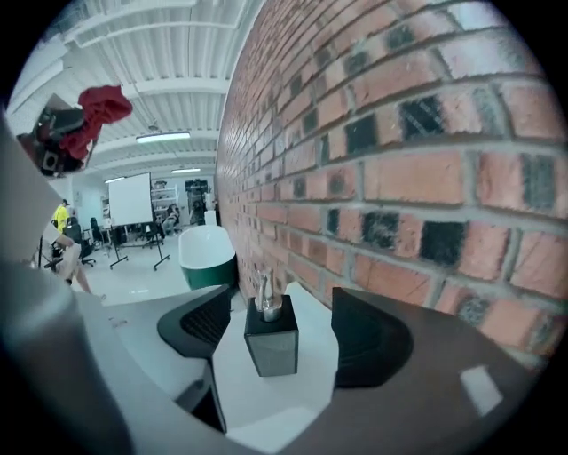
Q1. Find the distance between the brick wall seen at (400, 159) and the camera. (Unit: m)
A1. Estimated at 0.111 m.

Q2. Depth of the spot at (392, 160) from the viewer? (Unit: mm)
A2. Its depth is about 119 mm.

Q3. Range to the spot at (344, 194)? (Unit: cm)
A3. Roughly 18.8 cm from the viewpoint.

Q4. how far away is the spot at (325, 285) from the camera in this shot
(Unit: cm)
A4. Close to 24.5 cm.

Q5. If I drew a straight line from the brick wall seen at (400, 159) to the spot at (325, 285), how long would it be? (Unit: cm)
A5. About 24.1 cm, straight-line.

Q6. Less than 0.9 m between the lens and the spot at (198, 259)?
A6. nope

